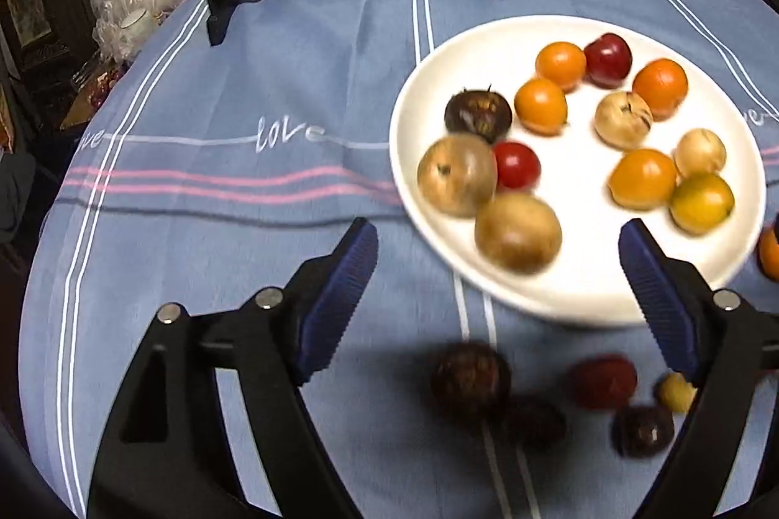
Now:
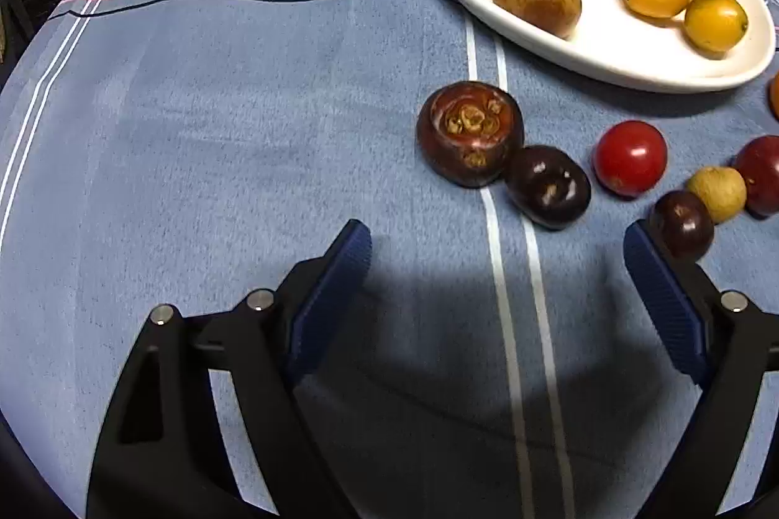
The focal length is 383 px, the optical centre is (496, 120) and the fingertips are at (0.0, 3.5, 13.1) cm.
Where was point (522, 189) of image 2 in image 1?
[509, 432]
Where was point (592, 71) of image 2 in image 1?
[570, 323]
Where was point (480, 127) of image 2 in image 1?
[472, 384]
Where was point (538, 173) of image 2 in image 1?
[520, 423]
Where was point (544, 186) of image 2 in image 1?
[530, 427]
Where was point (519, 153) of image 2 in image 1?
[507, 401]
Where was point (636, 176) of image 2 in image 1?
[608, 403]
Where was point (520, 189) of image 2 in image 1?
[508, 432]
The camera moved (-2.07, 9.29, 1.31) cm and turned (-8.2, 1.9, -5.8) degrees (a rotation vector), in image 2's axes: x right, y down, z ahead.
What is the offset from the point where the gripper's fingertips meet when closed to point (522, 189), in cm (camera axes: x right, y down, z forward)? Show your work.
In image 1: (509, 432)
Lens distortion: too large to triangulate
Depth ≈ 12.9 cm
Right of the camera = (x − centre x) × depth / focal length = (522 − 496) × 12.9 / 383 = 0.9 cm
Down from the camera = (y − centre y) × depth / focal length = (189 − 120) × 12.9 / 383 = 2.3 cm
From the fingertips = (right, down, depth) − fingertips = (0.9, 2.3, 12.9) − (0.0, 3.5, 13.1) = (0.9, -1.2, -0.2) cm
Between the fingers? maybe
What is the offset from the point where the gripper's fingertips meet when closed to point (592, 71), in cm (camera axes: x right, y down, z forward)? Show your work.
In image 1: (570, 323)
Lens distortion: too large to triangulate
Depth ≈ 16.2 cm
Right of the camera = (x − centre x) × depth / focal length = (592 − 496) × 16.2 / 383 = 4.1 cm
Down from the camera = (y − centre y) × depth / focal length = (71 − 120) × 16.2 / 383 = -2.1 cm
From the fingertips = (right, down, depth) − fingertips = (4.1, -2.1, 16.2) − (0.0, 3.5, 13.1) = (4.1, -5.6, 3.1) cm
Between the fingers? no
